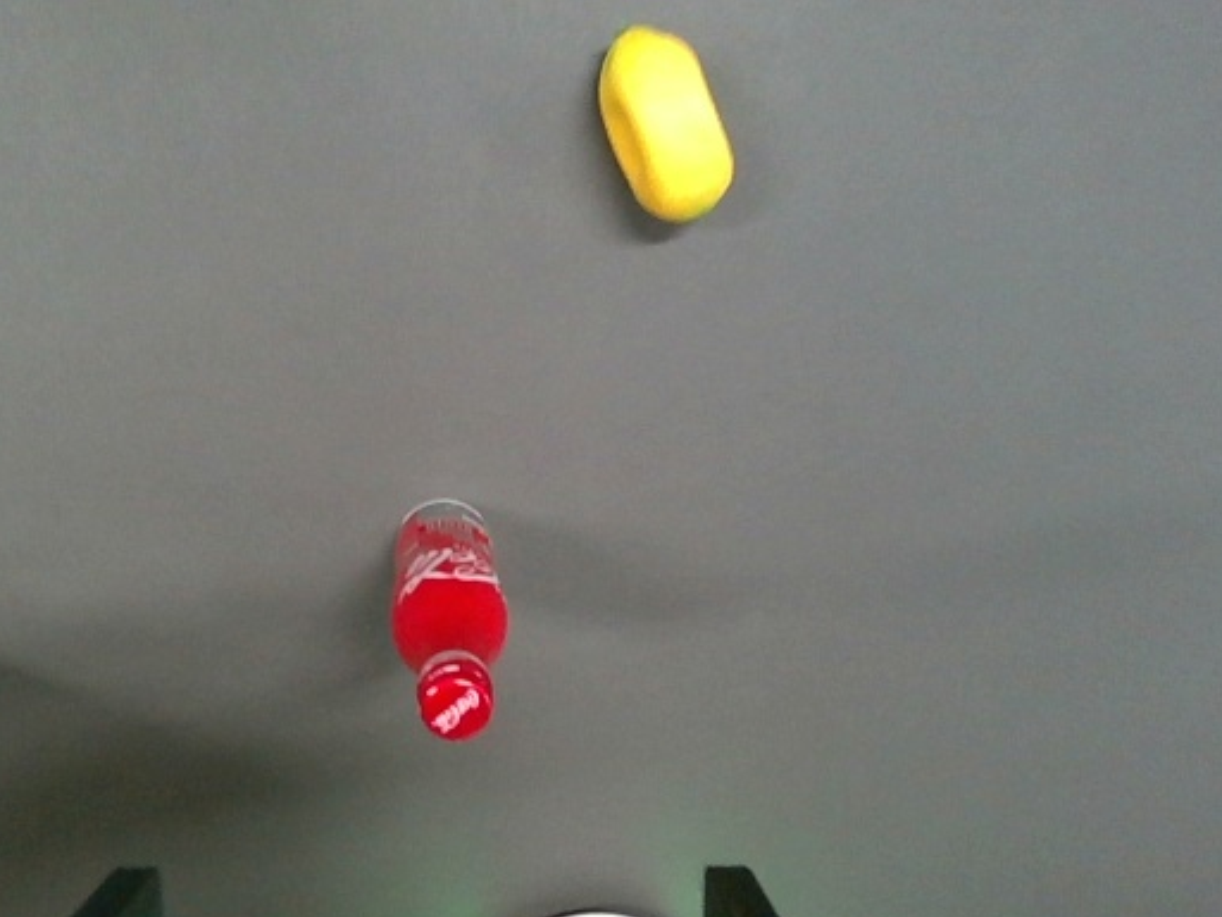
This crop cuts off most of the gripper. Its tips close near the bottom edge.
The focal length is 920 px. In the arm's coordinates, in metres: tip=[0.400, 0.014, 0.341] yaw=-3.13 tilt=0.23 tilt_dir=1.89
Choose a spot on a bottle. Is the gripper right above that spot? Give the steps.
Bottle: at (451, 606)
Spot straight below the gripper: (416, 447)
Offset right in the image: about 0.013 m
Offset up in the image: about -0.040 m
Image right, in the arm's axes = (cos(yaw), sin(yaw)) = (cos(-3.13), sin(-3.13)) = (-1.000, -0.012)
Image up, in the arm's axes = (-sin(yaw), cos(yaw)) = (0.012, -1.000)
Move = offset right * image right + offset up * image up = 0.013 * (-1.000, -0.012) + (-0.040) * (0.012, -1.000) = (-0.013, 0.040) m
New position = tip + move = (0.400, 0.014) + (-0.013, 0.040) = (0.387, 0.054) m
Distance to move = sqrt((-0.013)^2 + 0.040^2) = 0.042 m
Lined up (within 0.02 m)? 0.042 >= 0.02, so no
